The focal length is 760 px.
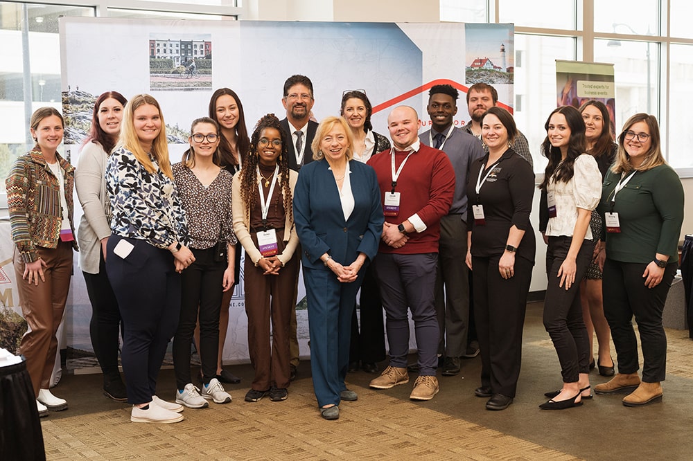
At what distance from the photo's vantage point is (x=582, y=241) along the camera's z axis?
3.90 metres

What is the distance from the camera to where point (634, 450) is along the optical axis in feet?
11.1

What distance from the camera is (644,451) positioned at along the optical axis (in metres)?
3.36

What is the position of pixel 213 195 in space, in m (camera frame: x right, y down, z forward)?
(-0.72, -0.19, 4.11)

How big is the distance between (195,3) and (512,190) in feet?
13.5

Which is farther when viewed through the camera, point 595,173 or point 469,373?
point 469,373

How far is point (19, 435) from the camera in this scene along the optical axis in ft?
7.84

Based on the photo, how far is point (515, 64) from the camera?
7812 mm

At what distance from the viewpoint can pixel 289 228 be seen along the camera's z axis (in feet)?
13.8

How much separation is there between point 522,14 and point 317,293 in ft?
16.6

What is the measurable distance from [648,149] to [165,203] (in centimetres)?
251

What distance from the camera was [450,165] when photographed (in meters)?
4.31

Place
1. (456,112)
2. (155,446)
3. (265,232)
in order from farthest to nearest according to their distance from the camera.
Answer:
(456,112) → (265,232) → (155,446)

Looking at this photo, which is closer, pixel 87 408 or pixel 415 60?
pixel 87 408

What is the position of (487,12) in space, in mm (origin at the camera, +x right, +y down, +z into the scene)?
(1447, -2236, 7793)

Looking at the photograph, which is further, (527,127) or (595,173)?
(527,127)

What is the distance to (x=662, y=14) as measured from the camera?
352 inches

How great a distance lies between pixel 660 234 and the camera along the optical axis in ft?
12.9

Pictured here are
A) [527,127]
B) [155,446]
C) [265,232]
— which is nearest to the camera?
[155,446]

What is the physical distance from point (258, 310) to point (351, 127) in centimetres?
131

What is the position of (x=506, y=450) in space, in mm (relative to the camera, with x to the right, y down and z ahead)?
(713, 982, 3391)

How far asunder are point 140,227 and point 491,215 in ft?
5.89

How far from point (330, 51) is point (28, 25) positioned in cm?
262
